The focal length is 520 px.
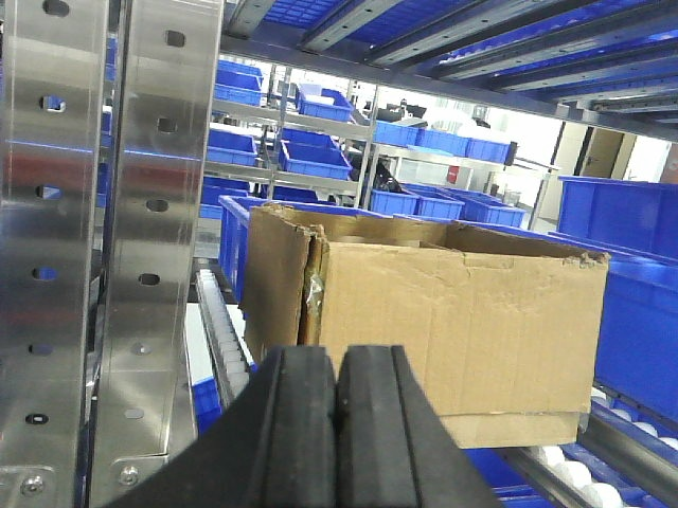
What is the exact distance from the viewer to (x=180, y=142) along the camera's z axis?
0.984 feet

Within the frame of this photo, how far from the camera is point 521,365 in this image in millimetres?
494

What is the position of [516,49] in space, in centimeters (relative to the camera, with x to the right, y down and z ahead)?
(31.4, -30.3, 87.3)

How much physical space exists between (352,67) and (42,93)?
30.72 inches

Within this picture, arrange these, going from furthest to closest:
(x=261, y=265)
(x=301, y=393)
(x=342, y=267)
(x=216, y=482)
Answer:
1. (x=261, y=265)
2. (x=342, y=267)
3. (x=301, y=393)
4. (x=216, y=482)

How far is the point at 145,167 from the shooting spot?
0.970 feet

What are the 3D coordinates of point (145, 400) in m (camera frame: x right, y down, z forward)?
(-0.118, 0.110, 0.343)

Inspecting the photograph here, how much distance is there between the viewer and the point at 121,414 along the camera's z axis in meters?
0.338

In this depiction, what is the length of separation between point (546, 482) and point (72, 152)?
0.500 meters

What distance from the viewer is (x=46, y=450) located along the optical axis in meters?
0.312

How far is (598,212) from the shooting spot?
104.3 centimetres

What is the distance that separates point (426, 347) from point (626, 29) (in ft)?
1.792

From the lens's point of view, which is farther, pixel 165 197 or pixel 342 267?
pixel 342 267

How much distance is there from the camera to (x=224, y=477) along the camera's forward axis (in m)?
0.071

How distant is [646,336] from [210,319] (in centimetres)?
55.9

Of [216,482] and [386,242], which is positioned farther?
[386,242]

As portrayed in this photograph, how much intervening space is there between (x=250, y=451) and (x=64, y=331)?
255mm

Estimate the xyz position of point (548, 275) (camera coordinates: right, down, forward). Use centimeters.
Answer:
(20.6, 4.1, 48.9)

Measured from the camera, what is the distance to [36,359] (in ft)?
0.962

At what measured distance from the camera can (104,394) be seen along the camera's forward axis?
33.0 centimetres

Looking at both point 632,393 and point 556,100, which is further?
point 556,100

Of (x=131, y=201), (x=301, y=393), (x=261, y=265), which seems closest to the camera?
(x=301, y=393)

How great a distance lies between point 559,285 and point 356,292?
20.7cm
